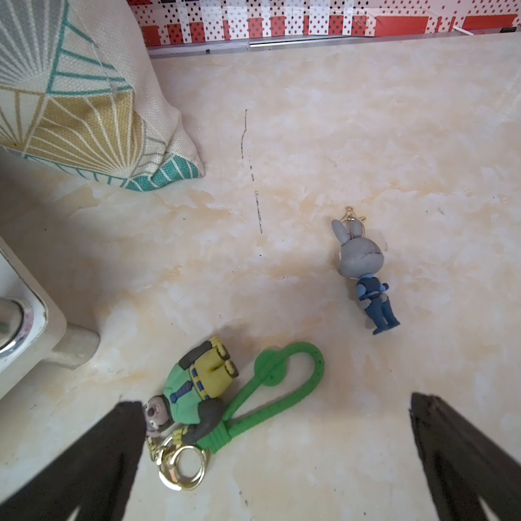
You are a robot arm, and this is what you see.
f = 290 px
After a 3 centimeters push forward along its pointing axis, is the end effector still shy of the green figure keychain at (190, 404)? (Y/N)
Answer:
Y
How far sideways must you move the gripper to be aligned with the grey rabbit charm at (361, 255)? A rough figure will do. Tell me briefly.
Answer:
Something like 6 centimeters to the right.
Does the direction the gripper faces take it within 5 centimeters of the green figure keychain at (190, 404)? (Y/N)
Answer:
N
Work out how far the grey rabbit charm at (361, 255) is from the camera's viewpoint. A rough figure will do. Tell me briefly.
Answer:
About 21 centimeters.
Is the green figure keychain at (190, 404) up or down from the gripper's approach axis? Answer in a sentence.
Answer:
Move down.
